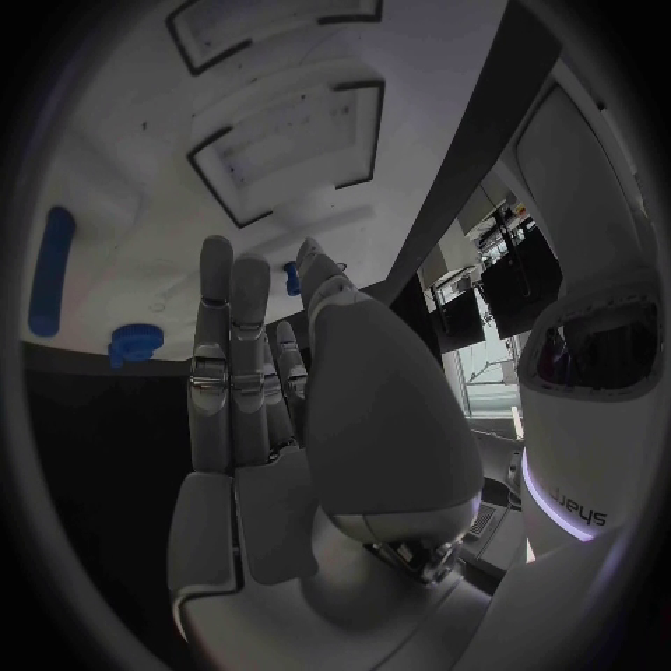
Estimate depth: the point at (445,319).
~52.9in.
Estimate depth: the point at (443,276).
~49.1in.
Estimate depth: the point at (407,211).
~5.5in.
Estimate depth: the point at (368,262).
~7.9in.
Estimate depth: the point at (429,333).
~53.7in.
